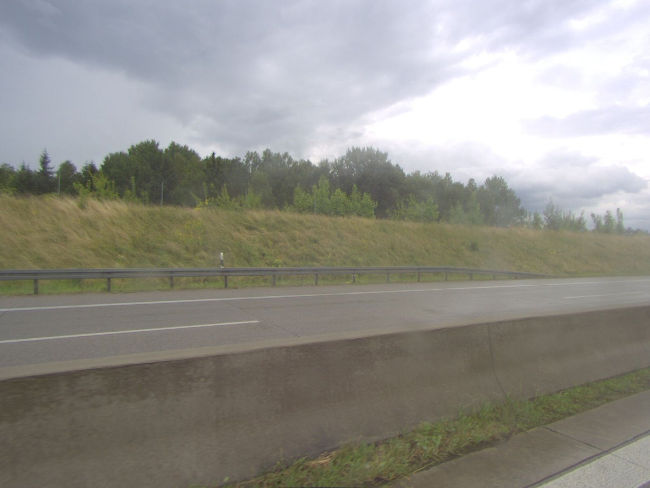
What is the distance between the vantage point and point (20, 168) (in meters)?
68.4

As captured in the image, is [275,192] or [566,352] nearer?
[566,352]

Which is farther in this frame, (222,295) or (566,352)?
(222,295)

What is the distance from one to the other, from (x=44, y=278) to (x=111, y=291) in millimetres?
4882

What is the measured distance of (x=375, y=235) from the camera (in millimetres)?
27065

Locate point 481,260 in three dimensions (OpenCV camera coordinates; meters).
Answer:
(11.35, 1.13, 29.12)

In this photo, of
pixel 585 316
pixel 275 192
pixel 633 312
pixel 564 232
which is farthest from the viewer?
pixel 275 192

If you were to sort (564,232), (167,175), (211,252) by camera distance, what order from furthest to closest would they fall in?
(167,175) > (564,232) > (211,252)

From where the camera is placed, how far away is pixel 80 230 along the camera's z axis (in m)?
18.1

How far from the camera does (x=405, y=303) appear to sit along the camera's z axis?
11.4 m

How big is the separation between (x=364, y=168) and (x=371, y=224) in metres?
42.9

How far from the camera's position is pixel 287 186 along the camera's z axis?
6572 cm

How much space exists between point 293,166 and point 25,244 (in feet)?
168

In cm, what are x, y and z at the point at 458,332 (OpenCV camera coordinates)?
(125, 80, 375)

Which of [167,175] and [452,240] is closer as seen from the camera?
[452,240]

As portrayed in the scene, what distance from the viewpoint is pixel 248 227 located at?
75.4 ft

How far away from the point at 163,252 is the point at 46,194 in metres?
8.55

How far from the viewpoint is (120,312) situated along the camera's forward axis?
8.96 metres

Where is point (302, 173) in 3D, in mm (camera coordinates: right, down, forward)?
(-3643, -11032, 65649)

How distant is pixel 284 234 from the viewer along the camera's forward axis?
23.3m

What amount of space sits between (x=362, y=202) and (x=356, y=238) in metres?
7.85

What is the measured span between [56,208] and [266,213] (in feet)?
36.0

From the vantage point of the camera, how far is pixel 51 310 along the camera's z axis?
8744 millimetres
